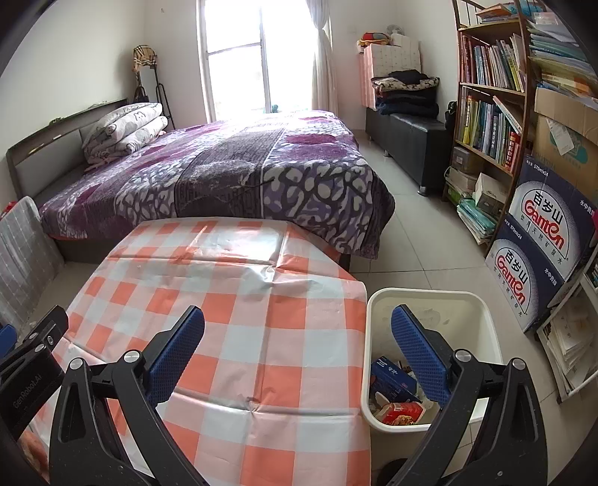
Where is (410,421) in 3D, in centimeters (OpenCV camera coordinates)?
(19.8, 31.6, 28.4)

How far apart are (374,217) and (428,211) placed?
0.662 meters

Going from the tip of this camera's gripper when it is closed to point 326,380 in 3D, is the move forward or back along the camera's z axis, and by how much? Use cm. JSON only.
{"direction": "forward", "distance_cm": 11.2}

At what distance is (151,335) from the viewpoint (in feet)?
0.959

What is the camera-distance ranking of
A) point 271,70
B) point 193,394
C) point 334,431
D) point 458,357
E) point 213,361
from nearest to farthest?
point 458,357 < point 334,431 < point 193,394 < point 213,361 < point 271,70

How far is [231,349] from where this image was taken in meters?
0.281

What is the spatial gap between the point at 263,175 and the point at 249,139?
0.362m

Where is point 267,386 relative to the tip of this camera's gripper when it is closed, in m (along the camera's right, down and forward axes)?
(-0.039, 0.135, 0.110)

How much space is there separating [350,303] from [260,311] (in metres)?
0.135

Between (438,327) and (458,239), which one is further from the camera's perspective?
(458,239)

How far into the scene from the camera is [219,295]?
357 millimetres

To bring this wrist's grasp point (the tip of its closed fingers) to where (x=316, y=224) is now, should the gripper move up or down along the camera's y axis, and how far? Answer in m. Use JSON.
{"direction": "up", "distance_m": 0.085}

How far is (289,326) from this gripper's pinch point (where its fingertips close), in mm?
196

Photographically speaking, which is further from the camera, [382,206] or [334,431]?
[382,206]

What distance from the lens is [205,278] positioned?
38.4 cm

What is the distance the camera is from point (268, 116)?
57.99 inches

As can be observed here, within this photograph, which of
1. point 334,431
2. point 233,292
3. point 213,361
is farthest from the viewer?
point 233,292

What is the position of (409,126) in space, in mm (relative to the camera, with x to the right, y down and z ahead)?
(640, -681, 1102)

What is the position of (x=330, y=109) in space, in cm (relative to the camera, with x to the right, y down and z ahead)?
(31.7, -137.3, 205.2)

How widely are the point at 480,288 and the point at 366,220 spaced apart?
52.6cm

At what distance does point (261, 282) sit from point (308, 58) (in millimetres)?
2524

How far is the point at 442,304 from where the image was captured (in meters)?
0.333

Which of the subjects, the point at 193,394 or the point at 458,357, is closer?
the point at 458,357

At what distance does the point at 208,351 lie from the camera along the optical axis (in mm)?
278

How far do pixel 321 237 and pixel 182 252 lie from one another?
328 millimetres

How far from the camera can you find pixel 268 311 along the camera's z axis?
32.5cm

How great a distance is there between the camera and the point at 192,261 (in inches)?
16.21
